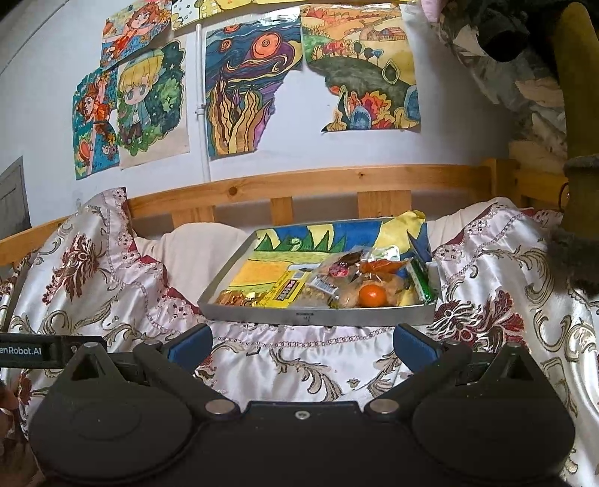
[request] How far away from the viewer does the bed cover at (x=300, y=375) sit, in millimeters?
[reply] Its depth is about 282 mm.
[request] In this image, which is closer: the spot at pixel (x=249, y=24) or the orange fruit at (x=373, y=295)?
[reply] That's the orange fruit at (x=373, y=295).
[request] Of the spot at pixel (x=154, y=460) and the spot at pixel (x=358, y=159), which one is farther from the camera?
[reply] The spot at pixel (x=358, y=159) is farther.
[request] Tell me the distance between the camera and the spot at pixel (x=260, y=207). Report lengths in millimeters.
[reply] About 617 mm from the camera.
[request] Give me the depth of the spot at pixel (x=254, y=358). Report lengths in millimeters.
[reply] I'd say 320 mm.
